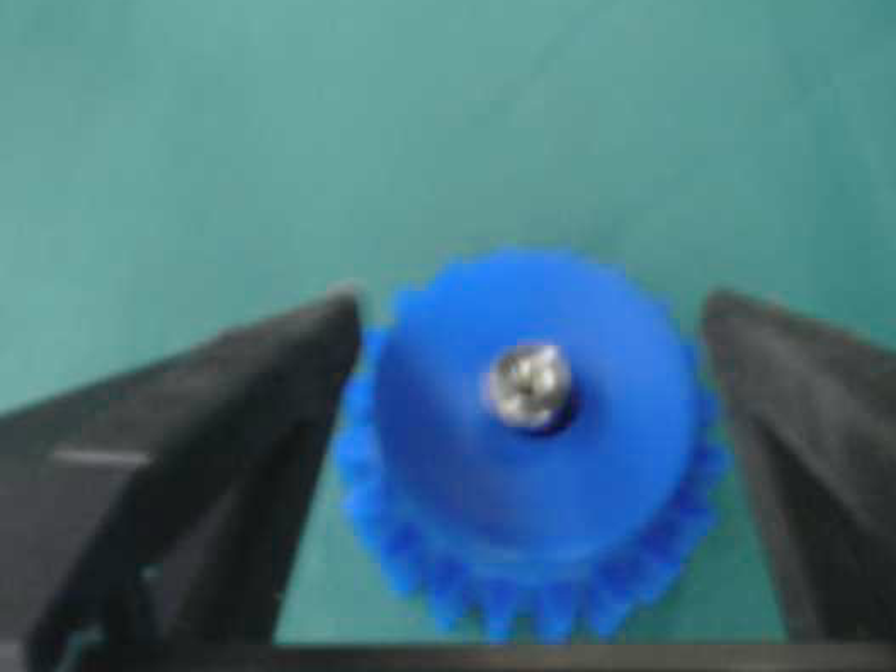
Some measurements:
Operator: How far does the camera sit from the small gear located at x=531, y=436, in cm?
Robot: 16.4 cm
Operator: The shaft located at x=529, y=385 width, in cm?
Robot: 1.3 cm
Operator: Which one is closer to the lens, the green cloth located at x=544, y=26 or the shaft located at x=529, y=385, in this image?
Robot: The shaft
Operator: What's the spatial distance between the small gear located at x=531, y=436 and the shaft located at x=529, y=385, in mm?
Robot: 8 mm
